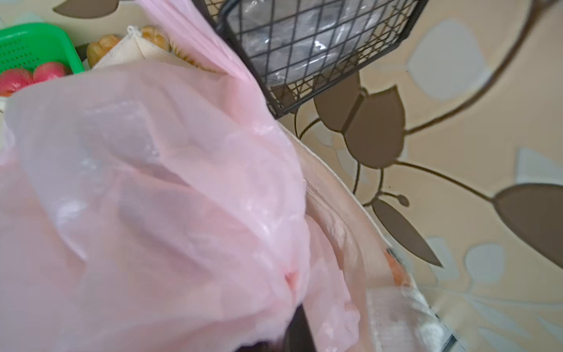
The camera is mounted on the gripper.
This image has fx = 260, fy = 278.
**How far is pixel (475, 53) from pixel (338, 140), in centimeters? Return JSON.**
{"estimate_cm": 20.6}

**how far away is pixel (530, 74) from the camera in this shot
[centimeters] Return JSON.**
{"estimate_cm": 16.8}

**Give me the depth of pixel (475, 53). [centimeters] Return JSON.**
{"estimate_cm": 18.6}

**Need depth of pixel (520, 262) from the camera. [centimeters] Return JSON.**
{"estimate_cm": 25.3}

**does the camera sit more than 70 cm from pixel (338, 140)
Return JSON.**
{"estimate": false}

**Answer this for the image: pixel (474, 16) closer to the camera than pixel (347, 40)? Return JSON.**
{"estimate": false}

